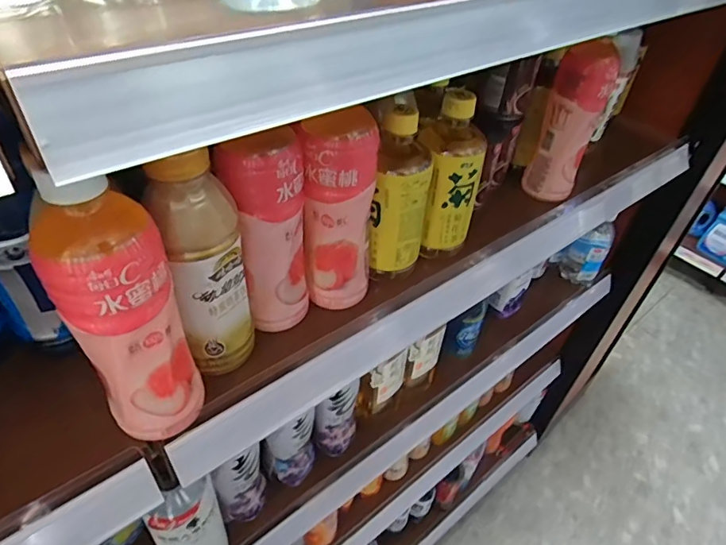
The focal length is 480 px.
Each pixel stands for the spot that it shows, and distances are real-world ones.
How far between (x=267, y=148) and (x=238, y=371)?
18.9 cm

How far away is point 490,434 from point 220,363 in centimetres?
91.3

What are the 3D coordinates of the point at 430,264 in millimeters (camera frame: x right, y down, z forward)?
(75, -9, 539)

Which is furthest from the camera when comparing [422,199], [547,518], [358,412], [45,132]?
[547,518]

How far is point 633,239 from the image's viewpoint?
89.9 cm

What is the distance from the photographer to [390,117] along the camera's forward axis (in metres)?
0.40

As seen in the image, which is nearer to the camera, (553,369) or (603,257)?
(603,257)

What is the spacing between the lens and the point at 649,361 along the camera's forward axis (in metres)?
1.76

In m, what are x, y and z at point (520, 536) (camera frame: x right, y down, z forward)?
(0.418, 0.700, 1.272)

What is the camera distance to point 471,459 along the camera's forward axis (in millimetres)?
1148

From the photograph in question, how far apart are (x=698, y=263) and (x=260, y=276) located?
6.648 feet

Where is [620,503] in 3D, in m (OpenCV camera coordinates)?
(0.731, 0.655, 1.361)

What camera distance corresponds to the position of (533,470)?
1426mm

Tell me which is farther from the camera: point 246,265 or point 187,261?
point 246,265

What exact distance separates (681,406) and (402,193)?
1.66 meters

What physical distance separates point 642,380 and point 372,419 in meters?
1.41

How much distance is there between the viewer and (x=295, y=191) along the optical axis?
35.6 centimetres

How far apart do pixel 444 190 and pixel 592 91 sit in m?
0.23

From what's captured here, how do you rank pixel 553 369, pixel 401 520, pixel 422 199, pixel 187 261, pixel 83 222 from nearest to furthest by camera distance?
pixel 83 222, pixel 187 261, pixel 422 199, pixel 401 520, pixel 553 369

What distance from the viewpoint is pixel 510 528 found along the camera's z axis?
1.29 metres

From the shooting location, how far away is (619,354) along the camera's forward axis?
5.826ft

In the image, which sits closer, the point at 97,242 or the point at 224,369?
the point at 97,242

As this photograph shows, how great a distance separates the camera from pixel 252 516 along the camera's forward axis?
575 mm
